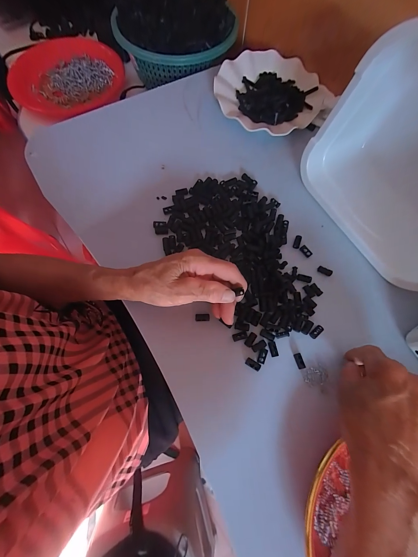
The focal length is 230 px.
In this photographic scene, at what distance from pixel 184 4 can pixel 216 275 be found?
46.7 cm

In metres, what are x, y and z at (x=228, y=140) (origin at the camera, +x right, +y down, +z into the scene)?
(0.034, -0.238, 0.397)

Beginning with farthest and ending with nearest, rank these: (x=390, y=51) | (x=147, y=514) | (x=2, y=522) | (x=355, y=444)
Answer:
1. (x=147, y=514)
2. (x=390, y=51)
3. (x=355, y=444)
4. (x=2, y=522)

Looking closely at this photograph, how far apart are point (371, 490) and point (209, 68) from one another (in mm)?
603

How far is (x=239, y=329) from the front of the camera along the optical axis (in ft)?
0.962

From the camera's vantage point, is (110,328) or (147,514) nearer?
(110,328)

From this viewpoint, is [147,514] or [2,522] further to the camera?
[147,514]

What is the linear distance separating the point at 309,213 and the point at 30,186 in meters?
1.994

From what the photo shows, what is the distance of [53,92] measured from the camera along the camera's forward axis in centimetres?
50.7

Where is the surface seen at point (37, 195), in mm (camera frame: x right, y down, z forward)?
(-1187, -574, 1599)

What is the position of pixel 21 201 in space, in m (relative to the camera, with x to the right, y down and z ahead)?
(-1.341, -0.555, 1.655)

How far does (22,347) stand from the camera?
204mm

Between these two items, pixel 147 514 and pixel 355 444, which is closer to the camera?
pixel 355 444

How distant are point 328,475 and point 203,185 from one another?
15.49 inches

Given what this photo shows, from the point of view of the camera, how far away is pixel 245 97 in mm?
395

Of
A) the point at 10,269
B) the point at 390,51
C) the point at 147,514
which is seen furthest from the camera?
the point at 147,514

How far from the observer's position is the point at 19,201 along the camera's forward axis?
166.6 cm

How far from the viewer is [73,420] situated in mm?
245

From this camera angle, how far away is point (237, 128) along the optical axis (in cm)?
37.9

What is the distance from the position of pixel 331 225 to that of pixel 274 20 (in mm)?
435

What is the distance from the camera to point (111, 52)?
0.534m

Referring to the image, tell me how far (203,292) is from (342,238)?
24.0 cm

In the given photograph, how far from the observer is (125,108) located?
0.386 meters
